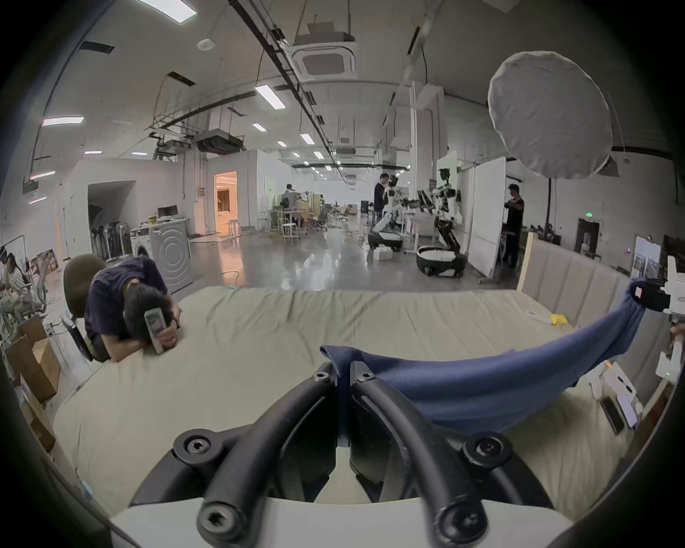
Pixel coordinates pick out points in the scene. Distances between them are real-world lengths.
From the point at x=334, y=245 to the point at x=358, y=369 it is 4.56m.
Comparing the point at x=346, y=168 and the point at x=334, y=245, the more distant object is the point at x=346, y=168.
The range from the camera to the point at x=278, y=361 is 0.54m.
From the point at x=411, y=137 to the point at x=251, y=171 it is 5.57m.
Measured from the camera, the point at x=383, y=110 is 5.31m away.
